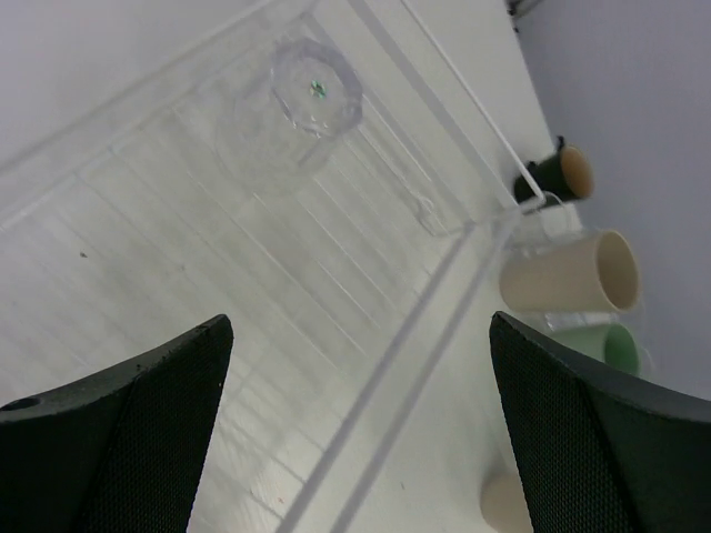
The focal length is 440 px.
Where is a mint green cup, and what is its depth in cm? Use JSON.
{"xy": [608, 343], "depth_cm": 47.3}
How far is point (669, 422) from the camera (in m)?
0.060
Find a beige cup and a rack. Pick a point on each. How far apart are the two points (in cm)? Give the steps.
Beige cup: at (589, 274), depth ≈ 42.4 cm
Rack: at (347, 280), depth ≈ 41.4 cm
Difference across the image ≈ 23.7 cm
Depth difference = 42.4 - 41.4 = 1.0 cm
Total distance = sqrt(difference across the image^2 + depth difference^2) = sqrt(23.7^2 + 1.0^2) = 23.7 cm
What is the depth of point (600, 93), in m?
0.659
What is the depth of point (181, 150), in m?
0.352
